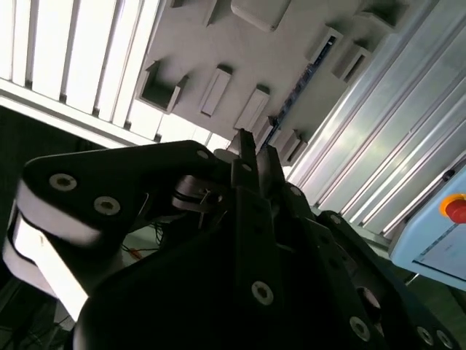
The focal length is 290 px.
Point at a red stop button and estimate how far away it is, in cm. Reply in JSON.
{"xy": [455, 209], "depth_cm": 34.6}
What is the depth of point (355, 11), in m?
0.278
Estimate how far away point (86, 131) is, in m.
0.363
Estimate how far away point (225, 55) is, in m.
0.303
